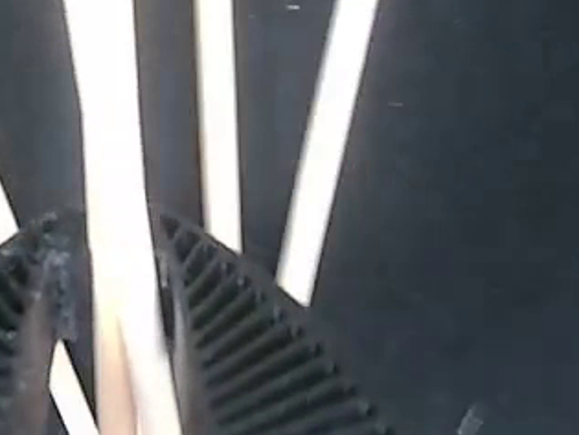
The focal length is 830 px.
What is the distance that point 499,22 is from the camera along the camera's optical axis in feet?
0.528

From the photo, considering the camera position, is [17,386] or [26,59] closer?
[17,386]

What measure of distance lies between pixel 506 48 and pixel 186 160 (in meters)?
0.065

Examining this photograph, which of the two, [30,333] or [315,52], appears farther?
[315,52]

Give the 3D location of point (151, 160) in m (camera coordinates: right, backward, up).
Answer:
(-0.025, -0.153, 0.010)

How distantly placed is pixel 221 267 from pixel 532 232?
0.296 feet

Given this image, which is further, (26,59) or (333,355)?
(26,59)

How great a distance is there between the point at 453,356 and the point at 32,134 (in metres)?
0.104

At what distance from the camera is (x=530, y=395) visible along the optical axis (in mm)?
204

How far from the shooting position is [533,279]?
0.190 m

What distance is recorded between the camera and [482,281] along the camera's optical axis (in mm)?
187

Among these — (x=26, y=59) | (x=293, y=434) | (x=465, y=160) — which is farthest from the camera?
(x=465, y=160)

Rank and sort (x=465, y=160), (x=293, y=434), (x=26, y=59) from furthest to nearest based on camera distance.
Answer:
(x=465, y=160) → (x=26, y=59) → (x=293, y=434)

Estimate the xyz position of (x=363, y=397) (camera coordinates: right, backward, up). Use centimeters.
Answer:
(0.8, -9.6, -1.9)

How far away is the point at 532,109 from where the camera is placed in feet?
0.562

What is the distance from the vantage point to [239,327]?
107mm

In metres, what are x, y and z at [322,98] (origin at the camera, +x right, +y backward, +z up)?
(0.006, -0.157, 0.022)

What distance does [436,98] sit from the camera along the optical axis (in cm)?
16.4

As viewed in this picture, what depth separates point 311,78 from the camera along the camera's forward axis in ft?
0.509

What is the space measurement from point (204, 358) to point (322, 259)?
7.3 cm

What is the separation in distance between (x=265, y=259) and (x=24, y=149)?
5.3cm

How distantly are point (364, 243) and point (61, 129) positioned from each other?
0.216 feet

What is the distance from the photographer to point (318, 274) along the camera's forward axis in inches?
6.86
